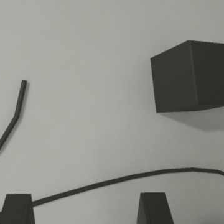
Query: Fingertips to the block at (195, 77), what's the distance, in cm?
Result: 17.6
